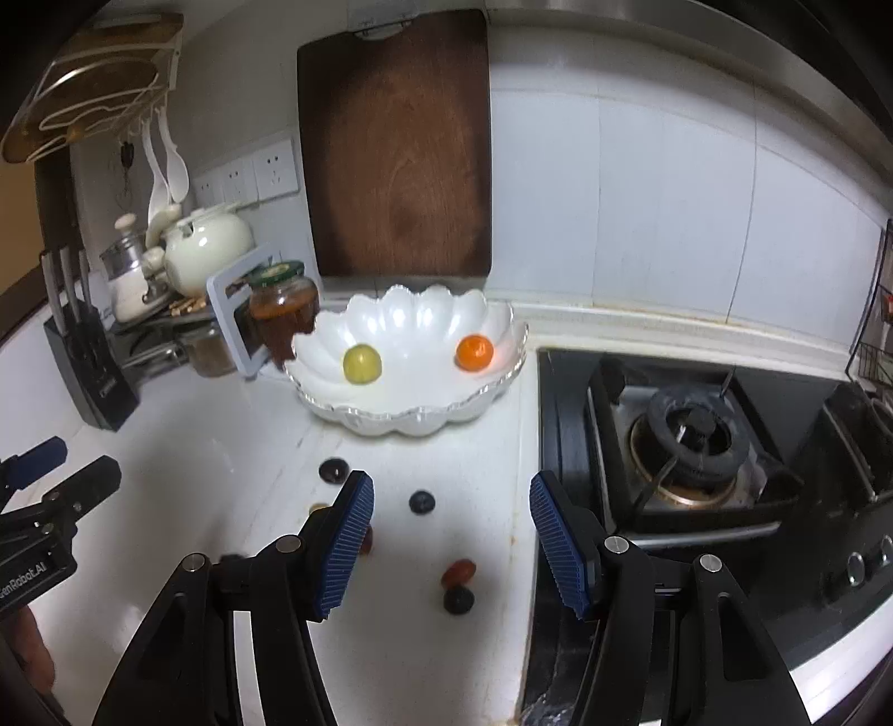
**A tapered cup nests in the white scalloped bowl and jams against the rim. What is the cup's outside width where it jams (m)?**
0.27

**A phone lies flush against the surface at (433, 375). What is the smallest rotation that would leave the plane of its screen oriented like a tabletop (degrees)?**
1

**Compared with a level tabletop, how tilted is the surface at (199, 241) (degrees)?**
78

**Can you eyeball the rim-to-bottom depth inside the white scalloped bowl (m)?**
0.06

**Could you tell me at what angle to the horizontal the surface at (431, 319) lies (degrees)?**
48

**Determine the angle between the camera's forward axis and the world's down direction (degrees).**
56

